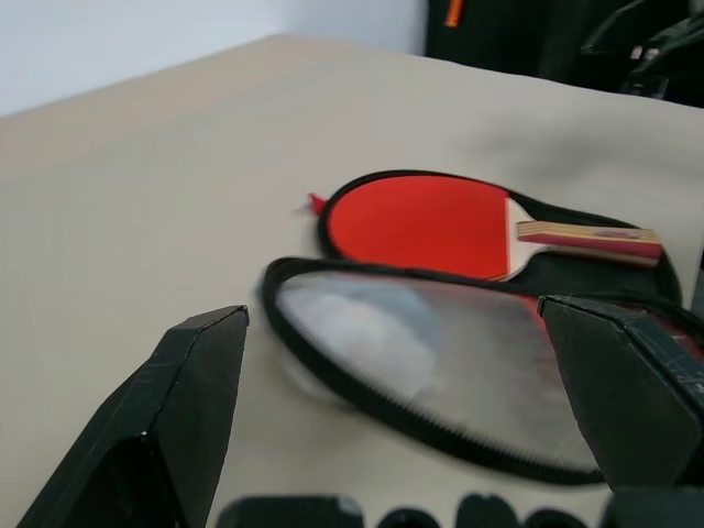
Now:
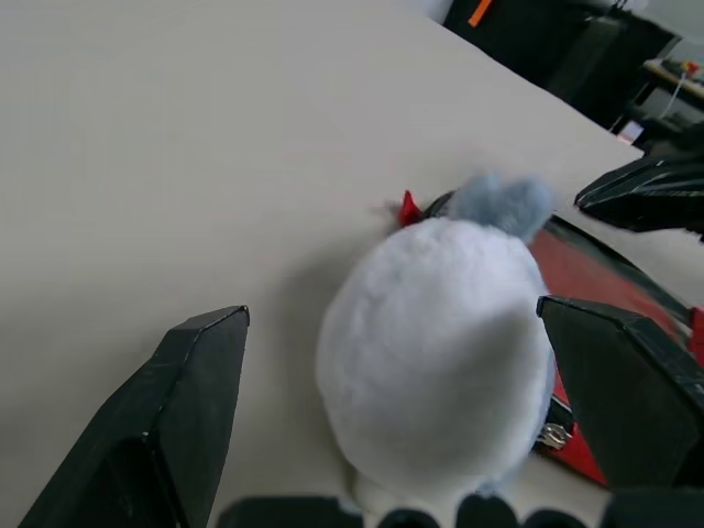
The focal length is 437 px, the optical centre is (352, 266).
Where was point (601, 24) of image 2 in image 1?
out of view
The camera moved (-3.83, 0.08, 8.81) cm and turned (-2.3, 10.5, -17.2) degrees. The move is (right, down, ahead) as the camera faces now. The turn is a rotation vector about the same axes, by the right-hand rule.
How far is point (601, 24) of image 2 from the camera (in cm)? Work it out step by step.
In image 1: out of view, so can't triangulate
Depth ≈ 92.6 cm
